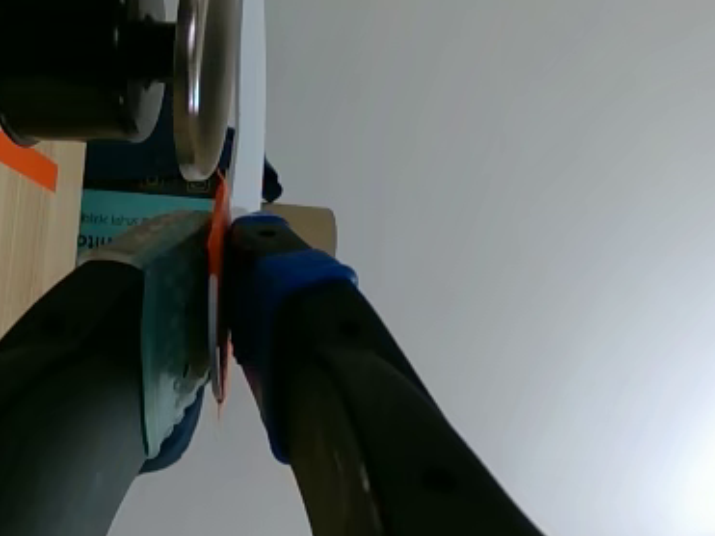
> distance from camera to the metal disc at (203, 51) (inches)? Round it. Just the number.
5
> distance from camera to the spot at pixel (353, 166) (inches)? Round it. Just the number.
44
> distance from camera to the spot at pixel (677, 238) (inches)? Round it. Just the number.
48
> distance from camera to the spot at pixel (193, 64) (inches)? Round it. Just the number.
5
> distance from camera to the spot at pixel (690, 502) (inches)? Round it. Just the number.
64
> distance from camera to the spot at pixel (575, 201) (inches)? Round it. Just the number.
46
